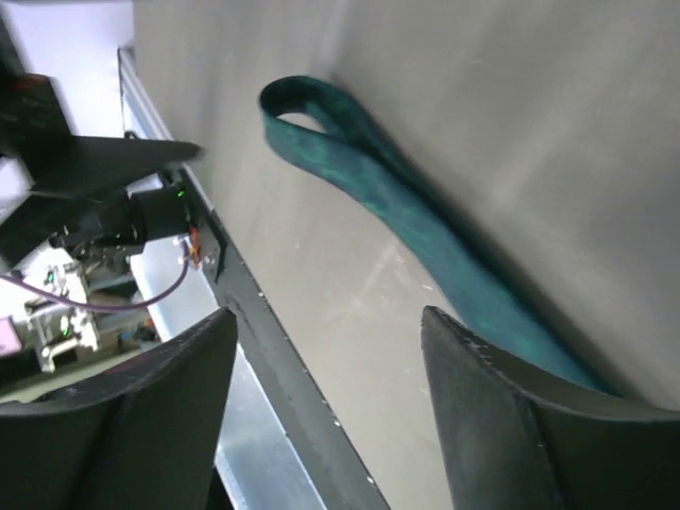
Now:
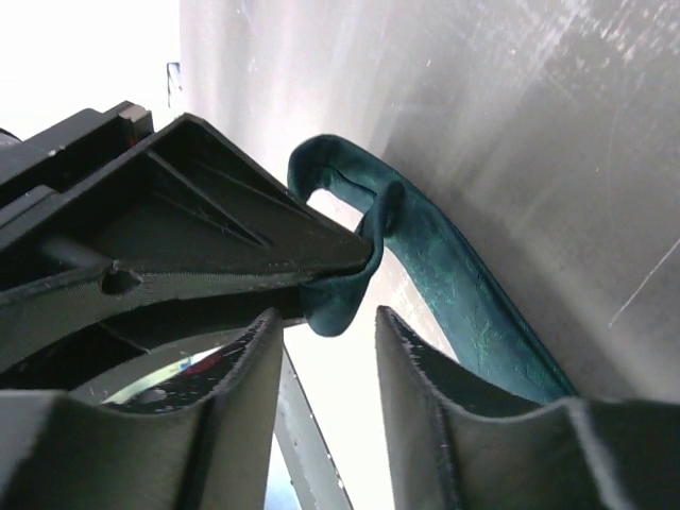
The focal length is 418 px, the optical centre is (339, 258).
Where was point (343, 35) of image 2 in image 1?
[328, 38]
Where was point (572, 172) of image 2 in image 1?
[520, 149]
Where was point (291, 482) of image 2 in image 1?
[286, 435]
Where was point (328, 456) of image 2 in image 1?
[324, 402]
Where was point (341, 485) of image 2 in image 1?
[338, 424]
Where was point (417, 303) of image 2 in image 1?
[404, 256]
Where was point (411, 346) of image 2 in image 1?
on the gripper
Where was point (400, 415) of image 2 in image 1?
on the gripper
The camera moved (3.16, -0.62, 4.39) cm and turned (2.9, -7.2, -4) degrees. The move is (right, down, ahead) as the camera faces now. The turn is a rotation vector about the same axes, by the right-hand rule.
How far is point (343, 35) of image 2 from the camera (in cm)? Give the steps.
In image 1: (328, 38)
Lens distortion: small
With the camera's turn undone = (328, 38) rotated by (-2.9, 7.2, 4) degrees = (395, 65)
Parallax in x = 395 − 343 = 52 px
Pixels from centre = 395 − 339 = 56 px
Depth = (focal length × move right − pixels from centre × move ahead) ÷ parallax = (418 × 3.16 − 56 × 4.39) ÷ 52 = (1320.88 − 245.84) ÷ 52 = 1075.04 ÷ 52 = 20.7 cm
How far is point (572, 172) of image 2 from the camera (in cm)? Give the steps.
In image 1: (520, 149)
Lens distortion: small
With the camera's turn undone = (520, 149) rotated by (-2.9, 7.2, 4) degrees = (591, 180)
Parallax in x = 591 − 572 = 19 px
Pixels from centre = 591 − 339 = 252 px
Depth = (focal length × move right − pixels from centre × move ahead) ÷ parallax = (418 × 3.16 − 252 × 4.39) ÷ 19 = (1320.88 − 1106.28) ÷ 19 = 214.6 ÷ 19 = 11.3 cm
